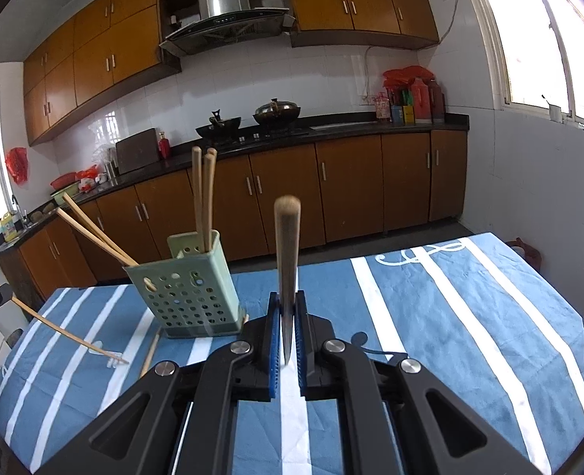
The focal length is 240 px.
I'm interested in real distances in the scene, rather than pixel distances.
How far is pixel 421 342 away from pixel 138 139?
2.17 meters

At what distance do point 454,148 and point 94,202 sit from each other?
2.56 m

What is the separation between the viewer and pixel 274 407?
0.736ft

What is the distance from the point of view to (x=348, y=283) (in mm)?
402

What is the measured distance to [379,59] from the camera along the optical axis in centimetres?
154.4

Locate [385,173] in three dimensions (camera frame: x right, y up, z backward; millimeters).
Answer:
(586, 401, -1426)

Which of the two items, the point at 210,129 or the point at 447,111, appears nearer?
the point at 210,129

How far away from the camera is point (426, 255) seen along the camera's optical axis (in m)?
0.43

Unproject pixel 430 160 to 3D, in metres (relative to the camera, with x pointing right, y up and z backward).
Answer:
(0.929, 0.513, -1.397)

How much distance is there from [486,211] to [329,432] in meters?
1.80

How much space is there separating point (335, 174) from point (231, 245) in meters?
0.80

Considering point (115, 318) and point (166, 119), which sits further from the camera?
point (166, 119)

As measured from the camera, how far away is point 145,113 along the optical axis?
1.57m

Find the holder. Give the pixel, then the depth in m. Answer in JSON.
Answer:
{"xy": [189, 294], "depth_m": 0.290}

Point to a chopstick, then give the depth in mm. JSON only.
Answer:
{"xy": [151, 353], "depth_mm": 297}

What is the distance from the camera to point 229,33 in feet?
3.92

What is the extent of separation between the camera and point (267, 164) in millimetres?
1342

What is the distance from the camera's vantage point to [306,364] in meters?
0.07
